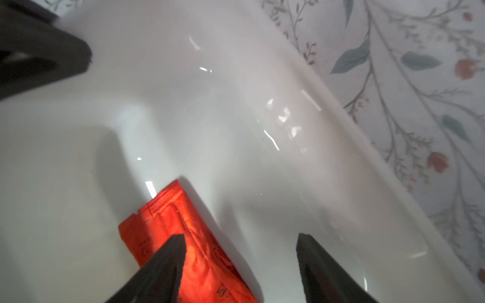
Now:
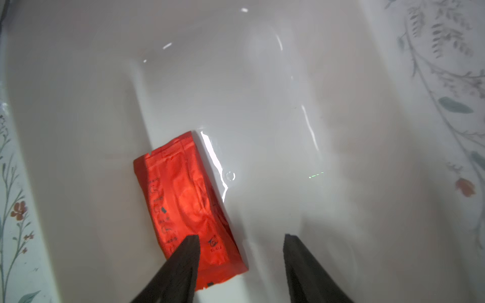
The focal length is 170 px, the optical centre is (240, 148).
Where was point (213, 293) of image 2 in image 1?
out of view
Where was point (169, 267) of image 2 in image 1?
on the gripper
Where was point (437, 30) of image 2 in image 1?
out of view
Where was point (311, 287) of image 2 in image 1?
on the gripper
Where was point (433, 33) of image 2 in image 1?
out of view
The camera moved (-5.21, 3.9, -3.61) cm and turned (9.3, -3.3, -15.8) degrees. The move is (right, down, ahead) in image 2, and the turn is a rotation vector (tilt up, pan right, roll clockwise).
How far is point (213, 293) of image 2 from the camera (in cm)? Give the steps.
Same point in image 1: out of view, so can't triangulate
Depth by eye ~ 14.1 cm
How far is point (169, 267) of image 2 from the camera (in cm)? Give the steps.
Same point in image 1: it moves with the camera, so can't triangulate
Depth by eye ~ 7.0 cm
